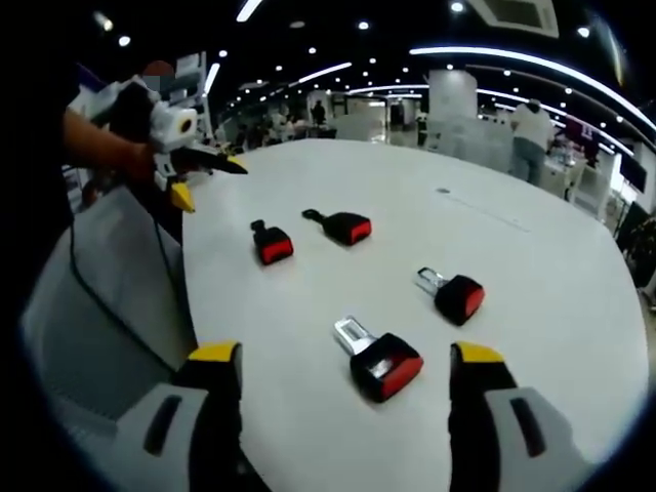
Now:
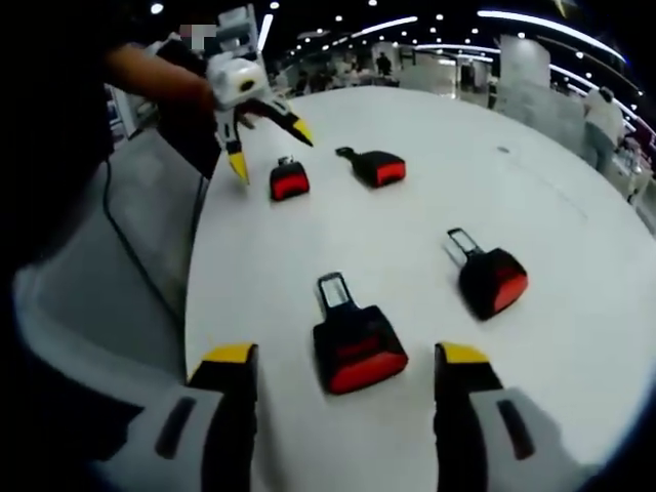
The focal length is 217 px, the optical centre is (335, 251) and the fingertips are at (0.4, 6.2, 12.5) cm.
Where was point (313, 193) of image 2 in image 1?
[296, 255]
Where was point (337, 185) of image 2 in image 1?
[314, 245]
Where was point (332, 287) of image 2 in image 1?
[349, 327]
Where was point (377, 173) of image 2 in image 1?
[351, 234]
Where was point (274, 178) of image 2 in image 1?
[260, 245]
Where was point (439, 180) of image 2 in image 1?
[397, 230]
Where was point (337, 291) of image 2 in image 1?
[354, 329]
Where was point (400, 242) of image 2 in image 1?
[382, 285]
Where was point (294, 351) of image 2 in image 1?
[333, 380]
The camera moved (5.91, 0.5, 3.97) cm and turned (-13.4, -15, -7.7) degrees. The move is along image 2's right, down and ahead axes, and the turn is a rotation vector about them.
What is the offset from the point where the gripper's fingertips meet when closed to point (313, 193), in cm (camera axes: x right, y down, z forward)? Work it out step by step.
In image 1: (296, 255)
Lens distortion: small
With the camera's turn undone = (296, 255) rotated by (13.4, 15, 7.7) degrees = (356, 202)
Disparity in x = 356 - 313 = 43 px
Pixels from centre = 356 - 335 = 21 px
Depth = (focal length × move right - pixels from centre × move ahead) / disparity = (217 × 5.91 - 21 × 3.97) / 43 = (1282.47 - 83.37) / 43 = 1199.1 / 43 = 27.9 cm
Right of the camera ≈ -2.9 cm
Down from the camera ≈ -7.7 cm
From the fingertips = (right, down, depth) - fingertips = (-2.9, -7.7, 27.9) - (0.4, 6.2, 12.5) = (-3.3, -13.9, 15.4) cm
Between the fingers? no
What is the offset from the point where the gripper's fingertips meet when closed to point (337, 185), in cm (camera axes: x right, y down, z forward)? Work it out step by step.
In image 1: (314, 245)
Lens distortion: small
With the camera's turn undone = (314, 245) rotated by (13.4, 15, 7.7) degrees = (376, 193)
Disparity in x = 376 - 337 = 39 px
Pixels from centre = 376 - 335 = 41 px
Depth = (focal length × move right - pixels from centre × move ahead) / disparity = (217 × 5.91 - 41 × 3.97) / 39 = (1282.47 - 162.77) / 39 = 1119.7 / 39 = 28.7 cm
Right of the camera ≈ 0.3 cm
Down from the camera ≈ -9.0 cm
From the fingertips = (right, down, depth) - fingertips = (0.3, -9.0, 28.7) - (0.4, 6.2, 12.5) = (-0.1, -15.2, 16.2) cm
Between the fingers? no
